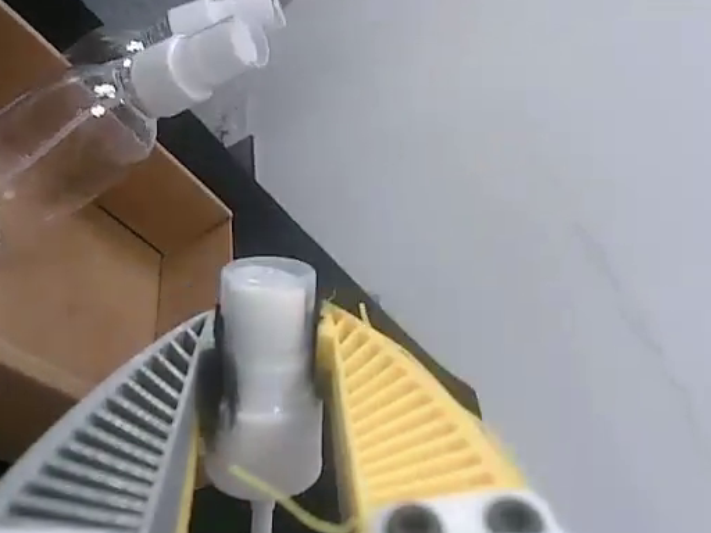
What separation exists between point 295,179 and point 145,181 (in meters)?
0.763

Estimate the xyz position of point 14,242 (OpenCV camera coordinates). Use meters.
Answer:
(-0.152, -0.011, 0.271)

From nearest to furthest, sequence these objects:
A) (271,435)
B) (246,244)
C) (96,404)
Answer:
(96,404), (271,435), (246,244)

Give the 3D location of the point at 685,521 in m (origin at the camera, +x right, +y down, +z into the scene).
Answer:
(0.313, 0.242, 0.636)

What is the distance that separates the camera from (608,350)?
0.719m

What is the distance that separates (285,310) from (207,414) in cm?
2.5

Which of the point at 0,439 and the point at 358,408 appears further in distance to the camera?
the point at 0,439

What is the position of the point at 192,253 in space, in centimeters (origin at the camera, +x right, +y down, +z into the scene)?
(-9.3, -0.7, 35.2)

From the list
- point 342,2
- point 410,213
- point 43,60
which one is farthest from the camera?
point 342,2

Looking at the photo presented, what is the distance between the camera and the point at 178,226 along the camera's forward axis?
35.0 cm

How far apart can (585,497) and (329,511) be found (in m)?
0.385

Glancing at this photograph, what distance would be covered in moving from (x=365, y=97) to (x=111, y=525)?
101.2 cm

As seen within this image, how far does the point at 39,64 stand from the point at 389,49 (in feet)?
2.764

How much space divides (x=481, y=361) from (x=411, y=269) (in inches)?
6.50

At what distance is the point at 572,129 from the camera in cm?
82.5

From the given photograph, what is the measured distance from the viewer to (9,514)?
74 mm

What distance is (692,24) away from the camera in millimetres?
789

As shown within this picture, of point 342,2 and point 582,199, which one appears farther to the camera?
point 342,2

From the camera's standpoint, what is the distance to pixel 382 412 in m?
0.102

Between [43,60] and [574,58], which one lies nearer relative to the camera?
[43,60]

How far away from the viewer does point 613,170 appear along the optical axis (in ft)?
2.562

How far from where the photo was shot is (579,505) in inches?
27.06

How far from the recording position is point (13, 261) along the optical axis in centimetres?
26.7
